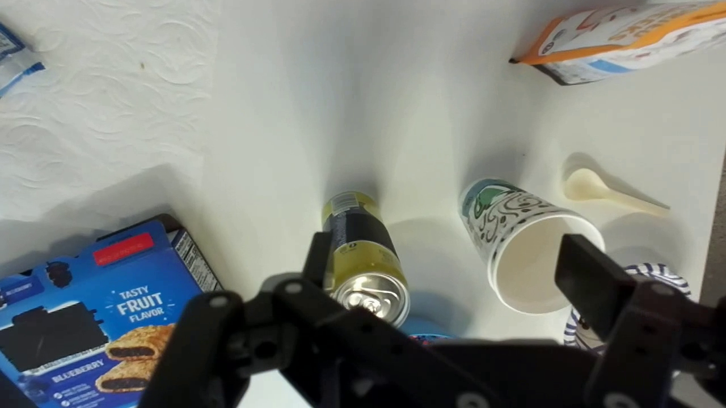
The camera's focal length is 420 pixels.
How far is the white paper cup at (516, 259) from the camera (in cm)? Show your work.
Actual size ≈ 8.3 cm
Edges: (499, 298), (543, 199)
Apparent size = √((543 - 499)² + (298 - 199)²) = 108 px
Depth = focal length × actual size / apparent size = 420 × 8.3 / 108 = 32.3 cm
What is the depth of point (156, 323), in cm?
37.7
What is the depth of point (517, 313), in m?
0.486
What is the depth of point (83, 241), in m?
0.381
